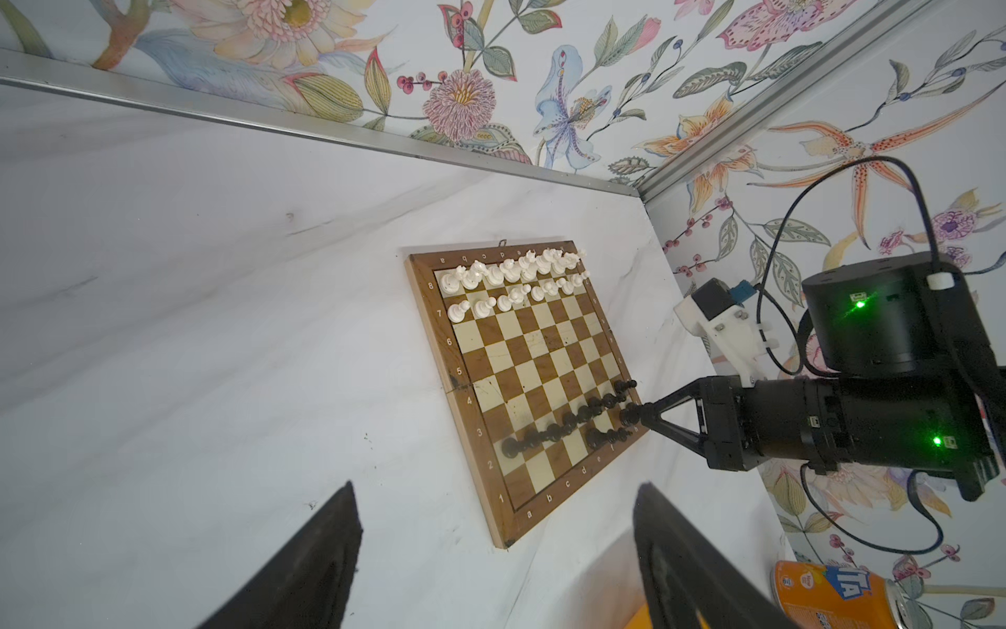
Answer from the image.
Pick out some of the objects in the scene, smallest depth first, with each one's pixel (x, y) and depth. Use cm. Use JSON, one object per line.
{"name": "white chess piece", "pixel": [449, 282], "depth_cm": 32.2}
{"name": "wooden chessboard", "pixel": [515, 372], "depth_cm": 33.8}
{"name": "white chess piece", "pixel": [511, 271], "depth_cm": 36.9}
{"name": "orange can", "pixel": [813, 596], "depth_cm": 43.0}

